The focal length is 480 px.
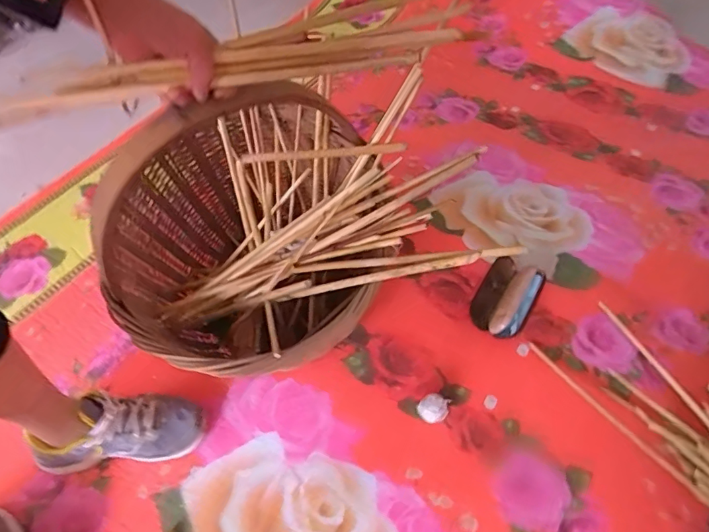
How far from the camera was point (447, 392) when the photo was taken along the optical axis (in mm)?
770

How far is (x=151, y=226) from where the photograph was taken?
77.3 centimetres

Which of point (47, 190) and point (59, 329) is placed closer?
point (59, 329)

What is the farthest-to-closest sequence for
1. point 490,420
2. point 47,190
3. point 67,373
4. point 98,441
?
point 47,190, point 67,373, point 490,420, point 98,441

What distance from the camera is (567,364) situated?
794mm

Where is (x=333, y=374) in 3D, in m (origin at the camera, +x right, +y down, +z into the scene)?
(-0.035, 0.178, 0.785)

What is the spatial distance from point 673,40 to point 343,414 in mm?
1299

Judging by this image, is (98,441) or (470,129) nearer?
(98,441)

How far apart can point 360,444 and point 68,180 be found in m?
0.841

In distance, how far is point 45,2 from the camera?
0.356 meters

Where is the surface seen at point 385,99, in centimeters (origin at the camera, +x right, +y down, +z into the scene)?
(7.8, -42.0, 120.9)

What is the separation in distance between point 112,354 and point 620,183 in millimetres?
1067

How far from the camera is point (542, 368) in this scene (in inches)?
30.89

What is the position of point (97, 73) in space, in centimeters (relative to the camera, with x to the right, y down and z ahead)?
(-24.3, -18.2, 45.2)

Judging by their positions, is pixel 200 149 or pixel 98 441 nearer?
pixel 98 441

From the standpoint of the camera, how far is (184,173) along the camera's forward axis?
794 mm

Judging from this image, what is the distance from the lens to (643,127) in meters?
1.156

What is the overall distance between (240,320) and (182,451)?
0.684ft

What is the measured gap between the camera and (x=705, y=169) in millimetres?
1086

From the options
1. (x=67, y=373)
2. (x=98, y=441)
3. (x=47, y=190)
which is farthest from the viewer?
(x=47, y=190)

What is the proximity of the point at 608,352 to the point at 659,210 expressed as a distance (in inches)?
15.12

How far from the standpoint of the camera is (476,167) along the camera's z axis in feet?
3.514

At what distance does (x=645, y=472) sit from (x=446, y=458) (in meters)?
0.280
